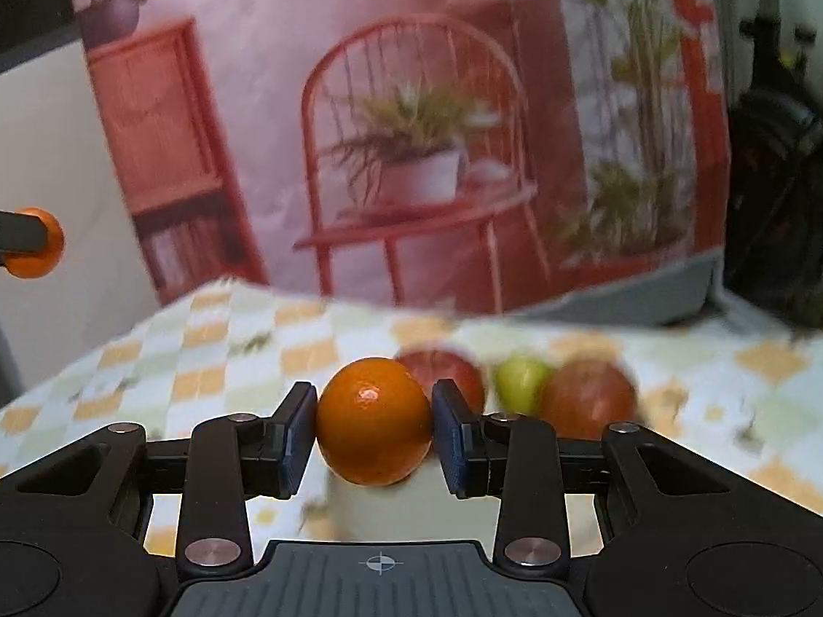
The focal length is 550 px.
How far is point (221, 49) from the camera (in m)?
0.83
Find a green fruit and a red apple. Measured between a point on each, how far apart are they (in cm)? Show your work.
Green fruit: at (518, 379), depth ≈ 33.6 cm
Red apple: at (441, 359), depth ≈ 34.3 cm
Difference in the image plane ≈ 5.1 cm
Depth difference = 34.3 - 33.6 = 0.7 cm
Straight-line distance = √(difference in the image plane² + depth difference²) = √(5.1² + 0.7²) = 5.1 cm
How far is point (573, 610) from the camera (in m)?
0.04
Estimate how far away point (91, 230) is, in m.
1.18
